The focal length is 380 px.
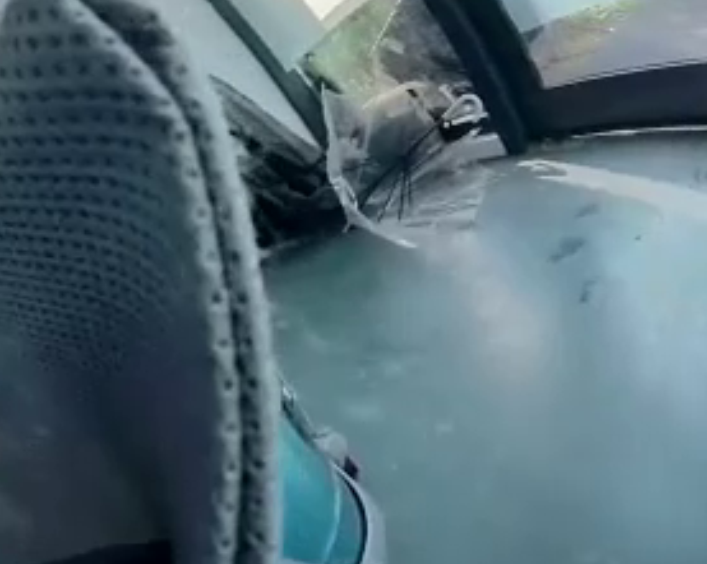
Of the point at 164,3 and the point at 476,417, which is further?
the point at 164,3

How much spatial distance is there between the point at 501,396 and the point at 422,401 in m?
0.133

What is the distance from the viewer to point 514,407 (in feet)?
1.915

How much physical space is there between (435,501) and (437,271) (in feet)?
1.920

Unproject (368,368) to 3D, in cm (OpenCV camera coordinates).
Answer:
(3.6, 17.7, 82.5)

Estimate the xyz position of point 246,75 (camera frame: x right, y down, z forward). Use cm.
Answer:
(-43.4, -99.4, 173.2)

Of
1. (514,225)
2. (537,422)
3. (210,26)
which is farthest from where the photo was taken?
(210,26)

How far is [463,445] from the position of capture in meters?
0.566

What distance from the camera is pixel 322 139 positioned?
197.1 cm

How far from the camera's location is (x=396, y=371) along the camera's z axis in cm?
77.6

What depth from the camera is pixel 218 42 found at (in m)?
1.645

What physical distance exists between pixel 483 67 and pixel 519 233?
0.593m

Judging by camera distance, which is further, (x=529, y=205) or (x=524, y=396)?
(x=529, y=205)

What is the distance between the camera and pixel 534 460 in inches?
19.46

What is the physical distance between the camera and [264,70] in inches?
70.66

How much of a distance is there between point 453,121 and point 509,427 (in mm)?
1191

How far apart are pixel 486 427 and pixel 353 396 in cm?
28.1

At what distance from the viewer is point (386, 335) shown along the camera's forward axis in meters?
0.891

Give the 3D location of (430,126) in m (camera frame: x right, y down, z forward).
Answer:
(0.290, -0.544, 1.440)

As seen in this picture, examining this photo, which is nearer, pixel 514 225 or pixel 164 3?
pixel 514 225

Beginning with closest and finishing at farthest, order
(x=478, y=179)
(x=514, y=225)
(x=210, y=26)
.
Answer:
(x=514, y=225)
(x=478, y=179)
(x=210, y=26)

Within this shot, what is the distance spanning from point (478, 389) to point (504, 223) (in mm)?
515

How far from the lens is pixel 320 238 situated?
1640mm
